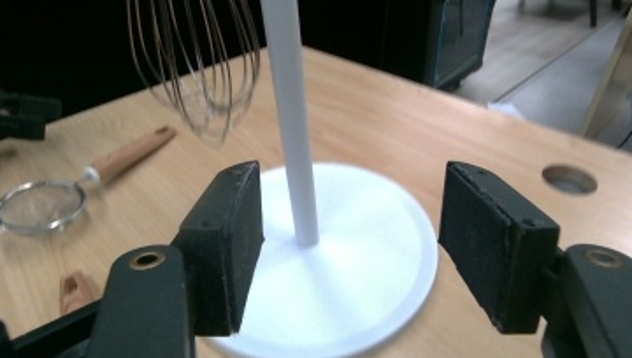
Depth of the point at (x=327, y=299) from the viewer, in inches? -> Approx. 10.6 inches
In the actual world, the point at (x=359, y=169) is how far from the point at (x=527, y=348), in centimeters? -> Approx. 20.7 centimeters
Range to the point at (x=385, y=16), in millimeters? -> Approx. 1466 millimeters
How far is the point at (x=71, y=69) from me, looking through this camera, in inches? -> Approx. 42.6 inches
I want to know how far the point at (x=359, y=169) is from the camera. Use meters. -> Approx. 0.381 meters
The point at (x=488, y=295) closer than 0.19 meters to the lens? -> Yes
